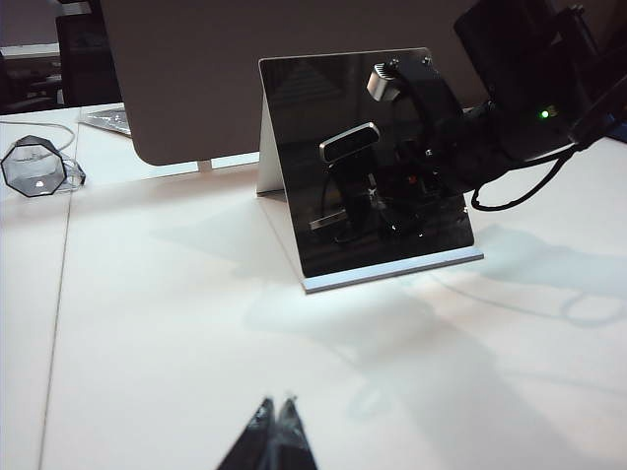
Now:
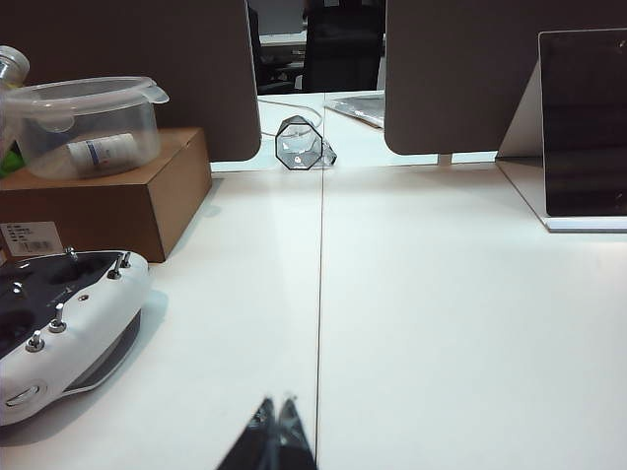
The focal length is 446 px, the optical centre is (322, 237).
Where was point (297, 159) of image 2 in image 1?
[39, 183]
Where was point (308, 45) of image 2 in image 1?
[62, 57]
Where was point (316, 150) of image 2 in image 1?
[61, 171]
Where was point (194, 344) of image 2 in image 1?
out of view
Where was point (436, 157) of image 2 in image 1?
[195, 164]
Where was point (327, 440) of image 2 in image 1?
out of view
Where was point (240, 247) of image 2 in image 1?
out of view
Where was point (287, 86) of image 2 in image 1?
[47, 102]
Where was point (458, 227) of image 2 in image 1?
[213, 230]
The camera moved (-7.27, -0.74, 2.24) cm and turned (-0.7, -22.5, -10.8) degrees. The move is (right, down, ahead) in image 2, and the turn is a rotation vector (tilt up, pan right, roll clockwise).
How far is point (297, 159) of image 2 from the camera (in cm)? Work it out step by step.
Match in image 1: (39, 183)
Lens distortion: small
With the camera's turn undone = (39, 183) rotated by (0.7, 22.5, 10.8) degrees = (256, 156)
Shift in x = 256 − 297 = -41 px
Pixels from centre = 256 − 322 = -66 px
Depth = (focal length × move right − pixels from centre × move ahead) ÷ shift = (446 × (-7.27) − (-66) × 2.24) ÷ (-41) = (-3242.42 − (-147.84)) ÷ (-41) = -3094.58 ÷ (-41) = 75.5 cm
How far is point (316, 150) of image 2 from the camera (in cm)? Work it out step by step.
Match in image 1: (61, 171)
Lens distortion: small
With the camera's turn undone = (61, 171) rotated by (0.7, 22.5, 10.8) degrees = (274, 147)
Shift in x = 274 − 316 = -42 px
Pixels from centre = 274 − 322 = -48 px
Depth = (focal length × move right − pixels from centre × move ahead) ÷ shift = (446 × (-7.27) − (-48) × 2.24) ÷ (-42) = (-3242.42 − (-107.52)) ÷ (-42) = -3134.9 ÷ (-42) = 74.6 cm
